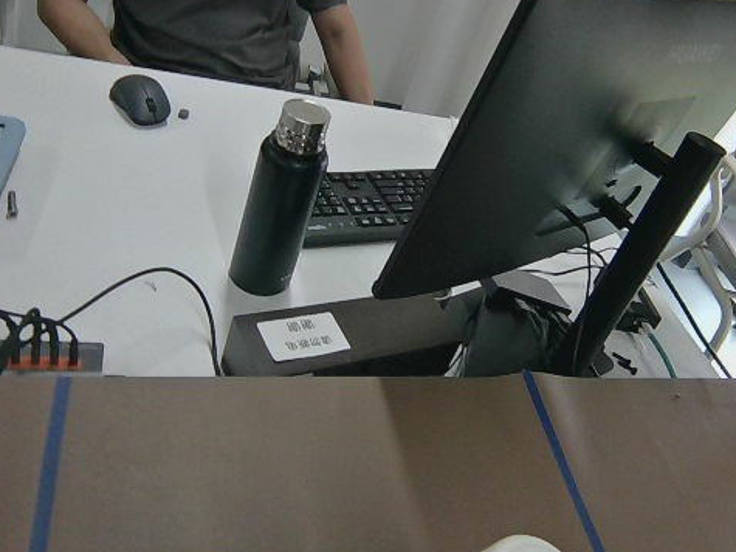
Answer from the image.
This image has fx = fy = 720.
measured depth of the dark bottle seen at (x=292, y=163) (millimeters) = 704
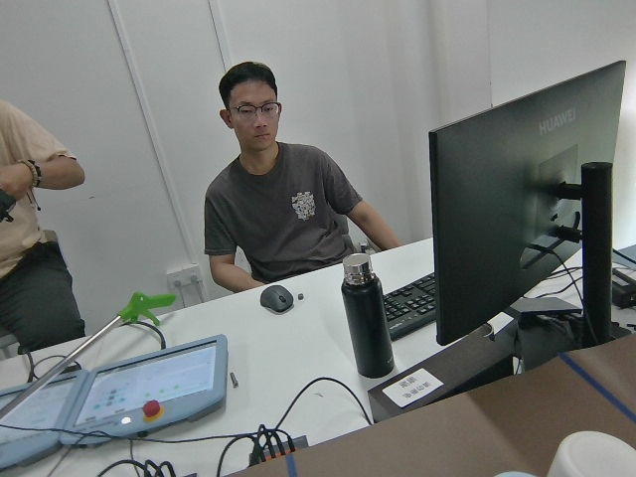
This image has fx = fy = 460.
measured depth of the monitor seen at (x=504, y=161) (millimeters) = 622
